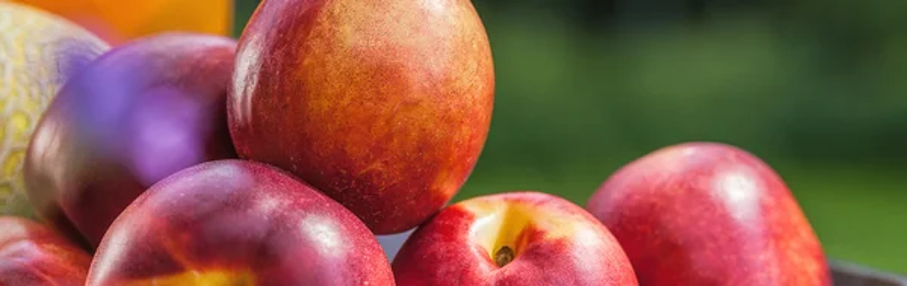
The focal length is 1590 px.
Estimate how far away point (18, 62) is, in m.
0.45
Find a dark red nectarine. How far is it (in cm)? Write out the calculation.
Location: (129, 129)
Edge pixels: (35, 209), (232, 40)
Size in pixels = sqrt((232 - 35)^2 + (209 - 40)^2) = 260 px
Physical size: about 6.4 cm
Depth = focal length * physical size / size in pixels = 1590 * 6.4 / 260 = 39.1 cm
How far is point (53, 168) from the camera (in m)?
0.40
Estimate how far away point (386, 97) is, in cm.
36.1
